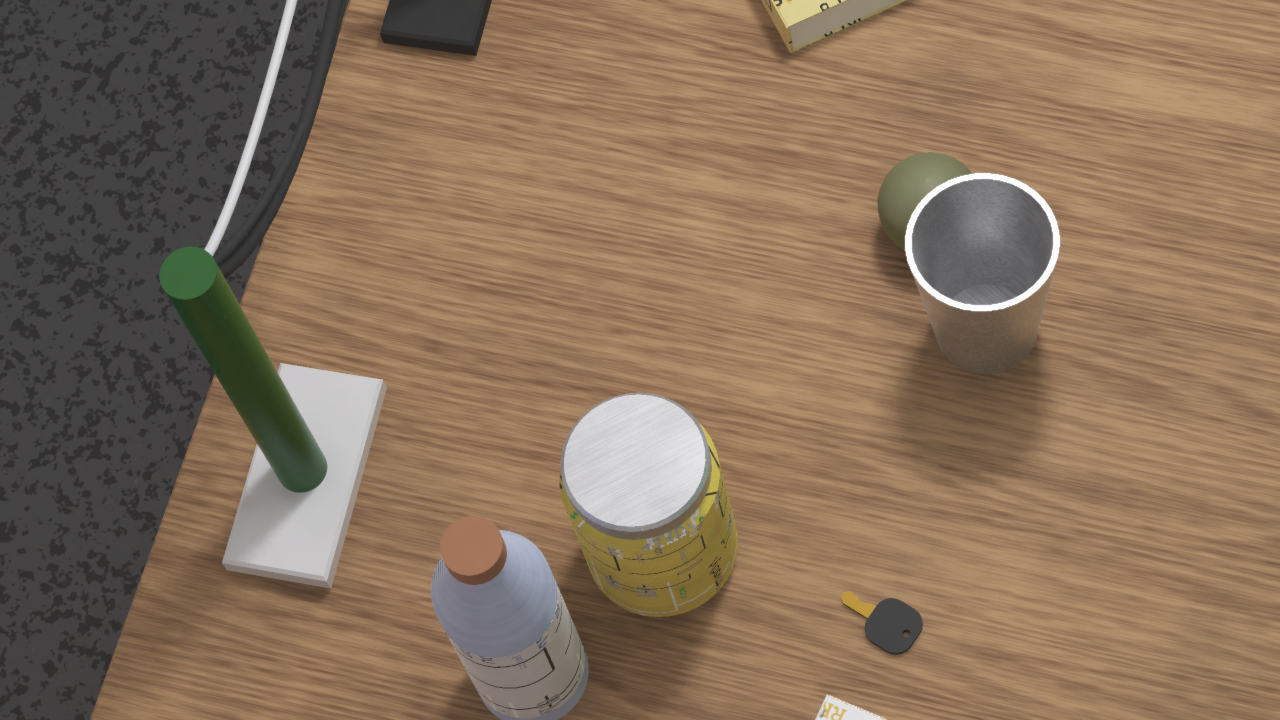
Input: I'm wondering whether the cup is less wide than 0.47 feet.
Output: yes
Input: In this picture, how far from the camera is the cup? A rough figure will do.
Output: 5 feet
